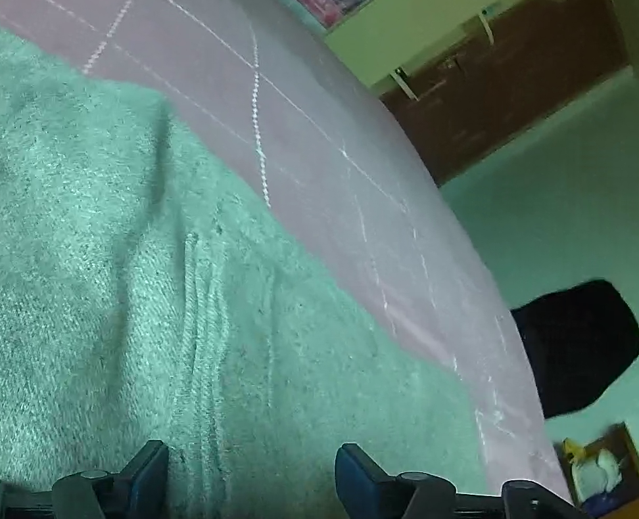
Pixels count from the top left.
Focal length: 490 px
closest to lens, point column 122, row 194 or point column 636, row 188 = point column 122, row 194
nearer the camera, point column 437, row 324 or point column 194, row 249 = point column 194, row 249
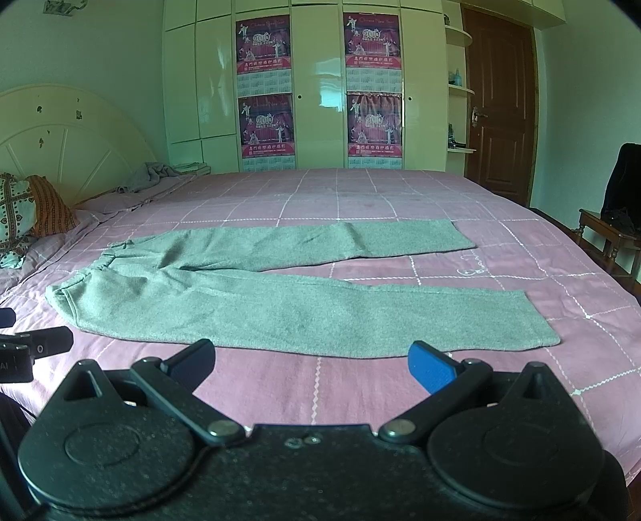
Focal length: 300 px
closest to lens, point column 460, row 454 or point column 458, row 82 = point column 460, row 454
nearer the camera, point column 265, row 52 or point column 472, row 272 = point column 472, row 272
